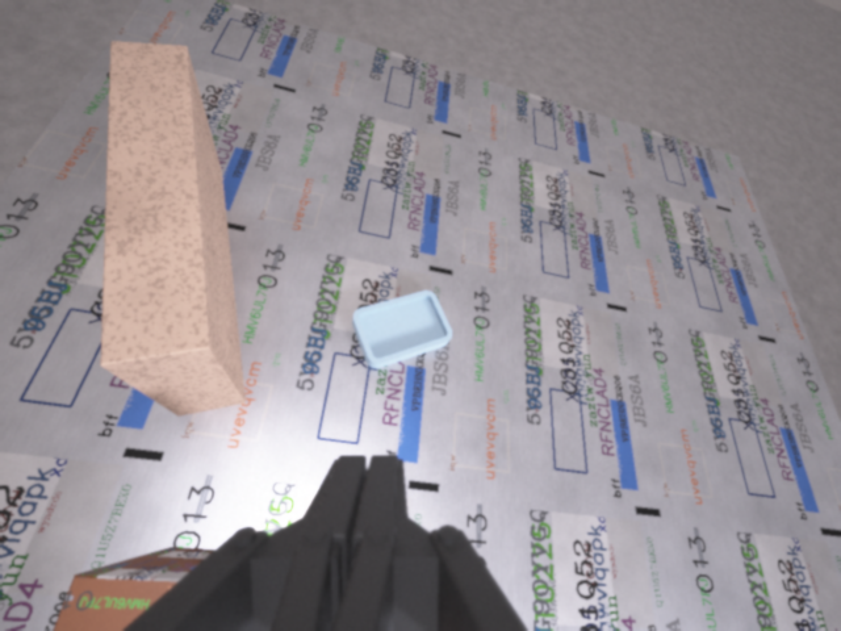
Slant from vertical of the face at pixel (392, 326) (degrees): 90
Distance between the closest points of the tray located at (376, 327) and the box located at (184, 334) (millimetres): 95
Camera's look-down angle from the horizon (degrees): 61
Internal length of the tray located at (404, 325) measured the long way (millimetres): 73
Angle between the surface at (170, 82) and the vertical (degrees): 90
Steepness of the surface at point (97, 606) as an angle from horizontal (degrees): 0
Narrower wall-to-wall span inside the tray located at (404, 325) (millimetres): 45
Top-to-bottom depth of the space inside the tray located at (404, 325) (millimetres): 8
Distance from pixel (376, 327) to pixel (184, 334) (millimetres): 177
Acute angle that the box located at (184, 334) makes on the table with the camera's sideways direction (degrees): 74
